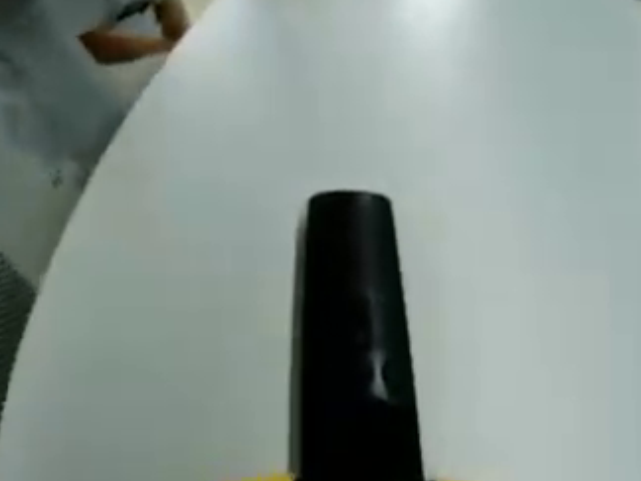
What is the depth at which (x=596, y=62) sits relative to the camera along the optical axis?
315 millimetres

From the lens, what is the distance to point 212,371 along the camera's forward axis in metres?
0.15

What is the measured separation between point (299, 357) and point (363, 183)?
97 millimetres

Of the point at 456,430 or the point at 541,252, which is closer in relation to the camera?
the point at 456,430

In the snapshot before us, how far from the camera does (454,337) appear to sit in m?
0.15

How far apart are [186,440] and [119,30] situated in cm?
105.3

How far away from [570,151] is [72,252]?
0.29 metres

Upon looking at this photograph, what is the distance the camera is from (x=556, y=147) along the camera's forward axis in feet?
0.73

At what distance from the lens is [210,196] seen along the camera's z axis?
20.9 cm

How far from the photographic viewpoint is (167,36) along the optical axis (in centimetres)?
93.8

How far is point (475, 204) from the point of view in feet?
0.64

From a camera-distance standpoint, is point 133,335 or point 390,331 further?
point 133,335

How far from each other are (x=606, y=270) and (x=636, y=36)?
18.33 inches

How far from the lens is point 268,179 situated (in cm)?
21.4

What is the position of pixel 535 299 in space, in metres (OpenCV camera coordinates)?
(0.089, 0.024, 0.158)

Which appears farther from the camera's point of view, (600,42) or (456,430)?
(600,42)

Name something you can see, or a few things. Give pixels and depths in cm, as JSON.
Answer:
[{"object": "remote control", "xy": [357, 353], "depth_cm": 12.6}, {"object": "smooth white bench", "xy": [614, 206], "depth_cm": 19.0}]

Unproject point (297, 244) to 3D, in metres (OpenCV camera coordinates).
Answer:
(-0.010, 0.002, 0.185)
